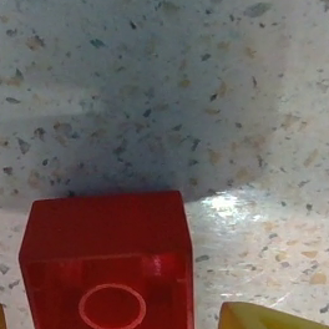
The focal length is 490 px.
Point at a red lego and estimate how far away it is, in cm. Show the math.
Location: (109, 266)
Edge pixels: (32, 320), (194, 314)
Span in pixels = sqrt((194 - 32)^2 + (320 - 314)^2) = 162 px
Actual span: about 3.1 cm
Depth = focal length * actual span / span in pixels = 490 * 3.1 / 162 = 9.4 cm
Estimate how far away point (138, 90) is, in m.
0.10
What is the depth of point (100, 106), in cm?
10.0
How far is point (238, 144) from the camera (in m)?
0.10
